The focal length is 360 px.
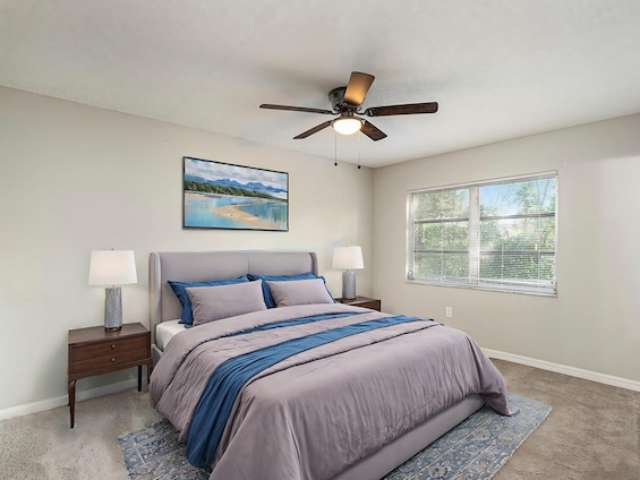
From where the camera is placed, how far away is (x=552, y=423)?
2.63 meters

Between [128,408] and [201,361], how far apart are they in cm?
118

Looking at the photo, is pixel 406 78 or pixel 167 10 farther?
pixel 406 78

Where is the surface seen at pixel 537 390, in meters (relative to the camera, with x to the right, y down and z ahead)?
(1.98, 1.36, 3.23)

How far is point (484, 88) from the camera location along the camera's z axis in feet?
9.02

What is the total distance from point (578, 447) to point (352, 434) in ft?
5.38

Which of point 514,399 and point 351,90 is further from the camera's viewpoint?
point 514,399

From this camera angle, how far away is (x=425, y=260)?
5.04 meters

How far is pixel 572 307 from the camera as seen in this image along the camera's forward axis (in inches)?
141

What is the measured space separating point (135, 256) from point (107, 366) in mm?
1016

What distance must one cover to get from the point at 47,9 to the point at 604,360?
497 cm

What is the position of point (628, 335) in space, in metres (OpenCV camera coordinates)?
(2.84, 0.88, 3.25)

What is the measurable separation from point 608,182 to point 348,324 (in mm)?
2831

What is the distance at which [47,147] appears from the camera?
3.05m

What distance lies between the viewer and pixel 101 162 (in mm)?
3298

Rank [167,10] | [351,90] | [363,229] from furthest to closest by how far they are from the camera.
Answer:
[363,229]
[351,90]
[167,10]

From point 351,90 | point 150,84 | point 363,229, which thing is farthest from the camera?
point 363,229

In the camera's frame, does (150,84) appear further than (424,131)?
No

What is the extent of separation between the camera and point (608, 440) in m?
2.40

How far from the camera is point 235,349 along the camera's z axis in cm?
238

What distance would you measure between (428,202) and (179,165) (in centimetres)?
319

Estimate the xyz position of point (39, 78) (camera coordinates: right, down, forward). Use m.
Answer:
(-2.05, -1.18, 2.74)

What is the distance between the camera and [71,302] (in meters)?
3.16
